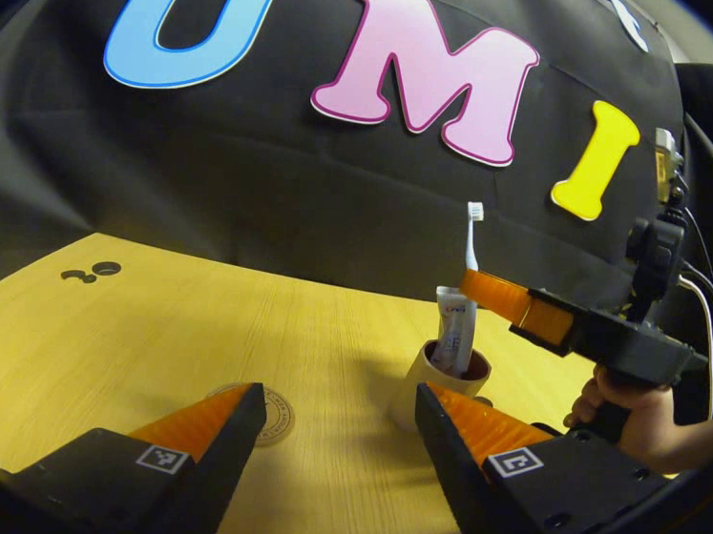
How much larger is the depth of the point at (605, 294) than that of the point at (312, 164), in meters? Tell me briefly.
The gap is 0.20 m.
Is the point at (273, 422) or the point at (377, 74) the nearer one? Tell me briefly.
The point at (273, 422) is closer.
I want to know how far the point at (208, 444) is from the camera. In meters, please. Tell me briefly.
0.08 m, roughly.
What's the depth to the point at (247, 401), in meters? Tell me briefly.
About 0.12 m.
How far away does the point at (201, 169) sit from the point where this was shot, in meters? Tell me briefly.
Close to 0.42 m.
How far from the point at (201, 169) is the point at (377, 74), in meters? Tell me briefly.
0.32 m
